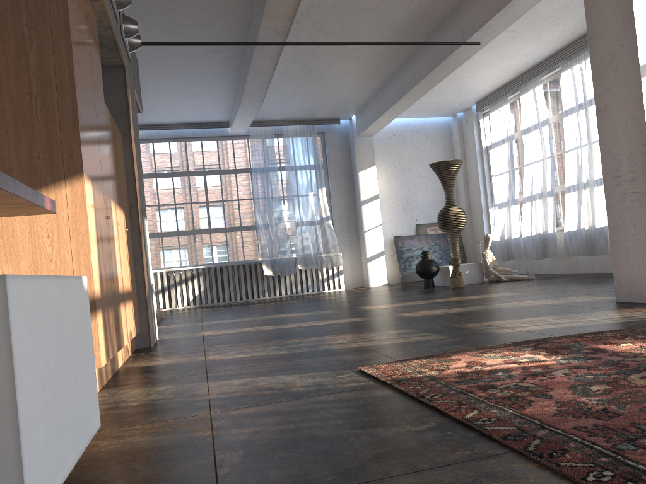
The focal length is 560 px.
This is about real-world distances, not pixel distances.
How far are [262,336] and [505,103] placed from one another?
8.72m

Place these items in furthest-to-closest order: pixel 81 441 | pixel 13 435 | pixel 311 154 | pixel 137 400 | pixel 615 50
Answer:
pixel 311 154 > pixel 615 50 > pixel 137 400 > pixel 81 441 > pixel 13 435

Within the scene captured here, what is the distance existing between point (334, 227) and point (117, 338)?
31.1 ft

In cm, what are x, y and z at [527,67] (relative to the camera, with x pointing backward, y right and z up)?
(-1063, 343, 355)

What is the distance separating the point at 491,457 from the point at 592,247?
860cm

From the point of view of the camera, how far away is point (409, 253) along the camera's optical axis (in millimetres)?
13392

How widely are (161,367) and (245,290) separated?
326 inches

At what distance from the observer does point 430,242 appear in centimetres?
1363

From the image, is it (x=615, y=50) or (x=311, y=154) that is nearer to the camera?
(x=615, y=50)

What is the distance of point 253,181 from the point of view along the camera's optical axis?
1255cm

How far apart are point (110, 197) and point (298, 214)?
851 cm

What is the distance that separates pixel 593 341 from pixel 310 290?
9631 millimetres

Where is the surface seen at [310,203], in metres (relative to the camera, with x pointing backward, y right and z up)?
(-12.67, -0.82, 1.14)

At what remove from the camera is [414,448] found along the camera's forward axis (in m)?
1.78

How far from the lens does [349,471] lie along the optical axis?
1639 millimetres

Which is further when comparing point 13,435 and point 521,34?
point 521,34

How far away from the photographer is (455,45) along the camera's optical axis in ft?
24.3

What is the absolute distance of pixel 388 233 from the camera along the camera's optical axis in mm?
13485

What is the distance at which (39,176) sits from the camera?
10.2 ft

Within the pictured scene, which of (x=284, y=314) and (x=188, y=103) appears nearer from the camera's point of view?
(x=284, y=314)

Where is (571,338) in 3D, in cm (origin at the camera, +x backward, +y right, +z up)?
(-339, 136, -51)

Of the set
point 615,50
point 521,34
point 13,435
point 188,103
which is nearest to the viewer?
point 13,435

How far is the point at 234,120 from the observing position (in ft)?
35.9
